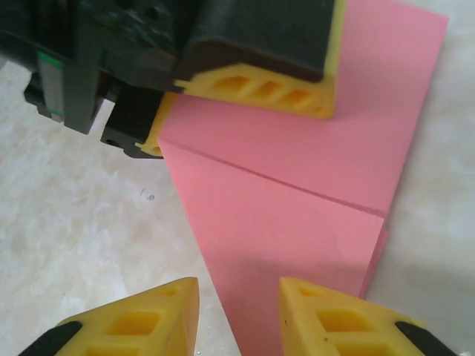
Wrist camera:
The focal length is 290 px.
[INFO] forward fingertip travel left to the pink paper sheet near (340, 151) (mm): 43
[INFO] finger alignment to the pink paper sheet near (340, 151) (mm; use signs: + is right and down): (41, -32)
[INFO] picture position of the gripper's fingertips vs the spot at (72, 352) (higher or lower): higher
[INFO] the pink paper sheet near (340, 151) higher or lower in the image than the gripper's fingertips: higher
